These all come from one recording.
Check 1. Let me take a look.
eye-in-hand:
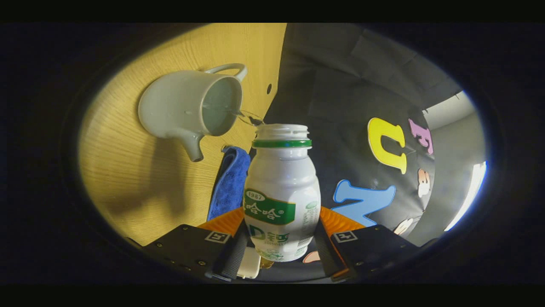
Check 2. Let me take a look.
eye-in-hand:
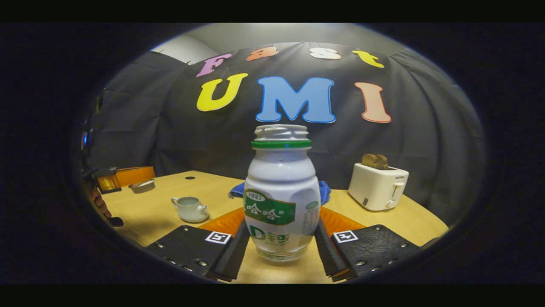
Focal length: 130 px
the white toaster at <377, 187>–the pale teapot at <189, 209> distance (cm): 50.6
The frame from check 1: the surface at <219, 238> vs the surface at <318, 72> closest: surface at <219, 238>
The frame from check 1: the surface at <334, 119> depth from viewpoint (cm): 48.7
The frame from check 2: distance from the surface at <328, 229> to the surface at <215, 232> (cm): 8.8
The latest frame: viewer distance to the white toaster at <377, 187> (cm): 27.3
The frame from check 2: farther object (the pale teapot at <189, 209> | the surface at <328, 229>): pale teapot at <189, 209>
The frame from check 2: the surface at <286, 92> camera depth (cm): 50.3
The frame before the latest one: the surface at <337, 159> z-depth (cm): 49.2
